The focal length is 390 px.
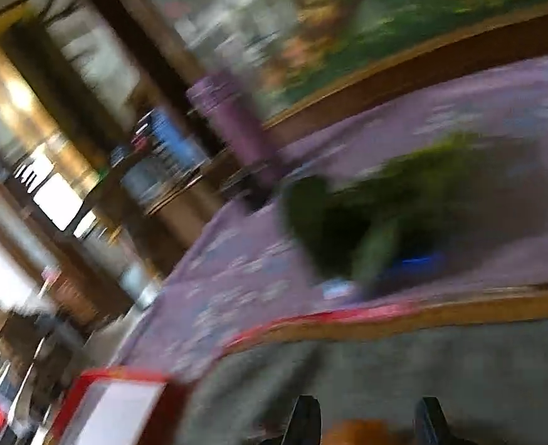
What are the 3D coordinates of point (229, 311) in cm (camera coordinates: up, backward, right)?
(-9.1, -39.8, -4.8)

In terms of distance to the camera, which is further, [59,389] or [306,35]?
[59,389]

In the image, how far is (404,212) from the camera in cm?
25.3

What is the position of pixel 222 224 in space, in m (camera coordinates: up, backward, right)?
(-0.001, -0.670, -0.089)

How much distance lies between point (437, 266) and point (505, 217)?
0.064m

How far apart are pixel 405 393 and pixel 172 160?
1954 mm

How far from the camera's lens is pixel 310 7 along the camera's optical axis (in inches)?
48.07

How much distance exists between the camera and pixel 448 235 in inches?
10.32

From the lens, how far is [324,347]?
24.2 cm

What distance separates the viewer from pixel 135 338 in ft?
1.747

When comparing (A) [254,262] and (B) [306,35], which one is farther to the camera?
(B) [306,35]

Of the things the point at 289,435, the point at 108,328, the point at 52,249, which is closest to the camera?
the point at 289,435

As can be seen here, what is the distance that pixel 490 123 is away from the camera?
367 mm

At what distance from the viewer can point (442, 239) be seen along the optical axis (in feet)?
0.866

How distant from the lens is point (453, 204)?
290 millimetres

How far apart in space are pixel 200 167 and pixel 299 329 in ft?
5.166

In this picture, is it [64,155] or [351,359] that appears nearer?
[351,359]

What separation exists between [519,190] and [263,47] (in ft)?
4.442

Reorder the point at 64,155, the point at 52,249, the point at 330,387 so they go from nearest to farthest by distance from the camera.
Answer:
the point at 330,387, the point at 64,155, the point at 52,249

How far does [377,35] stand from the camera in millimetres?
1199

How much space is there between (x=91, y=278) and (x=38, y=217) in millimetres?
861

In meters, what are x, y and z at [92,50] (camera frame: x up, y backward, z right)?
(2.351, -4.349, -2.473)

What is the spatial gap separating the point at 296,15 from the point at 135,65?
30.76 inches
